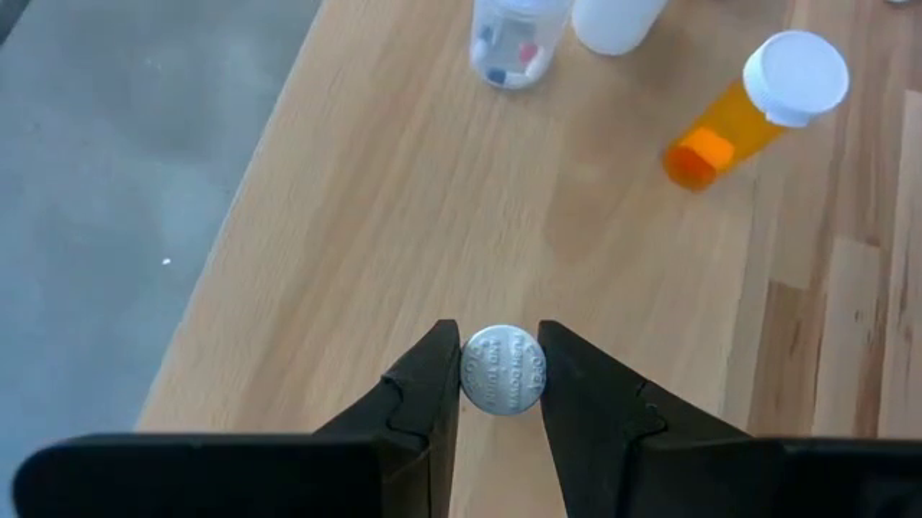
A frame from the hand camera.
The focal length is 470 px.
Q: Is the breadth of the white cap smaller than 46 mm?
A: Yes
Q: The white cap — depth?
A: Around 130 mm.
